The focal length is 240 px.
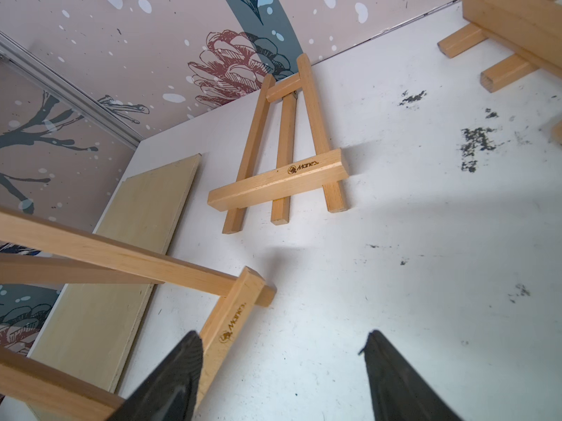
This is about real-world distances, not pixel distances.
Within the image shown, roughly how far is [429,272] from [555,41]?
19.0 centimetres

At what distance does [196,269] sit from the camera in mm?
196

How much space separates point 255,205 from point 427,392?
0.293 meters

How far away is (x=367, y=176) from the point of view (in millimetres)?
264

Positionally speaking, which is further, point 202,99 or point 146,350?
point 202,99

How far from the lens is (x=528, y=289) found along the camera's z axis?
0.524 feet

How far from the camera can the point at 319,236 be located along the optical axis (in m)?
0.265

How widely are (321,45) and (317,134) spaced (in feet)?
0.755

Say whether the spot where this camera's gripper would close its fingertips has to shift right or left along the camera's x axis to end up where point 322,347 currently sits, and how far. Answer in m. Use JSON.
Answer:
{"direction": "right", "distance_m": 0.037}

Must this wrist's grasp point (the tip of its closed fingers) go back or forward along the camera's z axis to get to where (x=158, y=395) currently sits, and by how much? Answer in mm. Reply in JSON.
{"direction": "back", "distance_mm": 30}

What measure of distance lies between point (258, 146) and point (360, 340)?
0.919 ft

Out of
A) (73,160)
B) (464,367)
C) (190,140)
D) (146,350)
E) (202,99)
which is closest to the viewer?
(464,367)

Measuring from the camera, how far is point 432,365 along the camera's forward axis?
170 mm

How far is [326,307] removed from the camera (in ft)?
0.749

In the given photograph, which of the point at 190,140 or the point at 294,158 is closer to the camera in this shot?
the point at 294,158

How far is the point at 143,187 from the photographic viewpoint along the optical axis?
1.760ft

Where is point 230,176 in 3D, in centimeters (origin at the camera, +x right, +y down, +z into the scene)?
(-8.7, -5.5, 40.9)

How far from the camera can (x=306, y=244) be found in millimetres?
270

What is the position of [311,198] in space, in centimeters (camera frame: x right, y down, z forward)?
(3.8, -1.4, 29.3)

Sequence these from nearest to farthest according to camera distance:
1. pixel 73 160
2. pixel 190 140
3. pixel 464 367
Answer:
1. pixel 464 367
2. pixel 190 140
3. pixel 73 160

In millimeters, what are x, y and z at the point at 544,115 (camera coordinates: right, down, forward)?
(224, -75, 197)

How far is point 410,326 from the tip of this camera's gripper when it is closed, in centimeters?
14.1

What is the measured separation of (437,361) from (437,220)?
0.104 m

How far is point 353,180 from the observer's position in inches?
10.70

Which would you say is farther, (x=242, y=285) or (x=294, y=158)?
(x=294, y=158)

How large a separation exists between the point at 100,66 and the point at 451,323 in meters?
0.810

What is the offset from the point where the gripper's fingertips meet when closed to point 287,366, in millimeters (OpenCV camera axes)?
(4, 88, 130)
